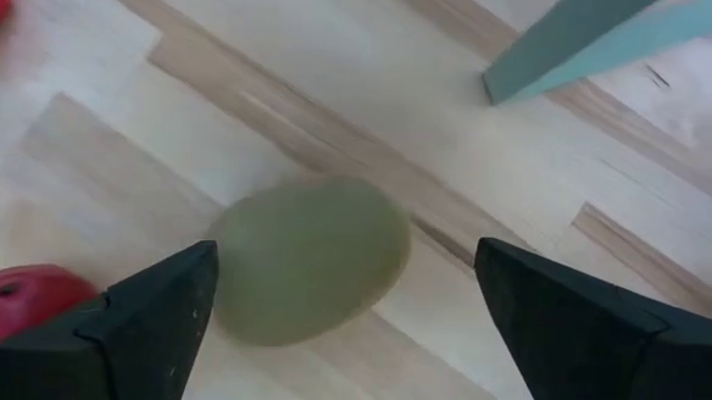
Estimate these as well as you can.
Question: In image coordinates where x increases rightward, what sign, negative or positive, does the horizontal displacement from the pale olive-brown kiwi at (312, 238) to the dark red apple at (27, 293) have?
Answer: negative

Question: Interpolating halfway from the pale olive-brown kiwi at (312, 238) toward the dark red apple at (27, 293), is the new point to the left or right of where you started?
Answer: left

